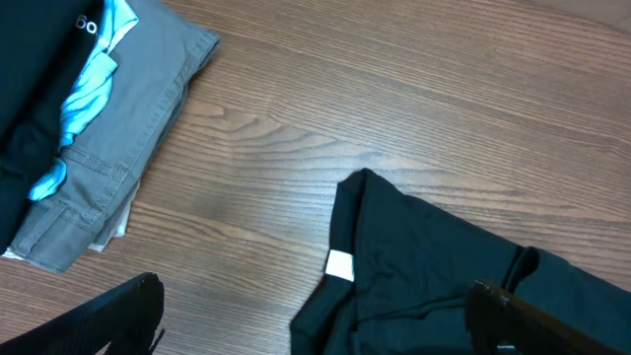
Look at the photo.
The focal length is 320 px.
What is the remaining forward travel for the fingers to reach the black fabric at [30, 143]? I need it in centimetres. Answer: 15.8 centimetres.
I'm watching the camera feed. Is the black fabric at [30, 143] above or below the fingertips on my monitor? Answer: Above.
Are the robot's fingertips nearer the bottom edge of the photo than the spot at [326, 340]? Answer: No.
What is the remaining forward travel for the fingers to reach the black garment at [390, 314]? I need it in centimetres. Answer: 17.2 centimetres.
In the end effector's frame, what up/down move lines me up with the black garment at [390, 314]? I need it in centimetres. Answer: Down by 20.8 centimetres.
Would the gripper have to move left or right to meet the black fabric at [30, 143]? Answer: Left.
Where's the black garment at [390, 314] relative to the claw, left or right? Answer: Right.
